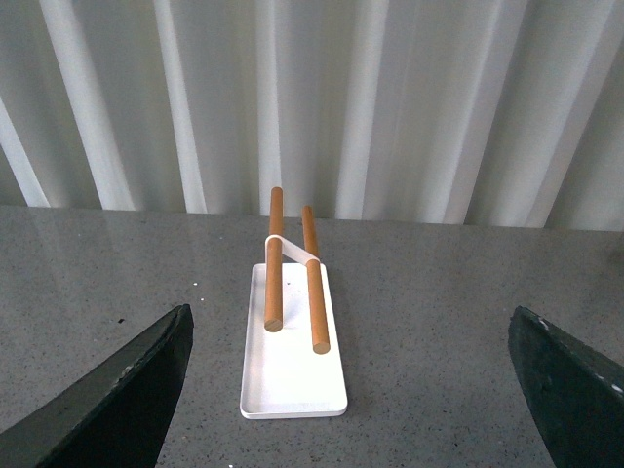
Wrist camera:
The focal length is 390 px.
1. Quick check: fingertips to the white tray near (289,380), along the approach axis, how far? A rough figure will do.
about 208 millimeters
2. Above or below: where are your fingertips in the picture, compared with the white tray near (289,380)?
above
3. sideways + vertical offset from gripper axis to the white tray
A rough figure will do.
left by 33 millimeters, down by 270 millimeters
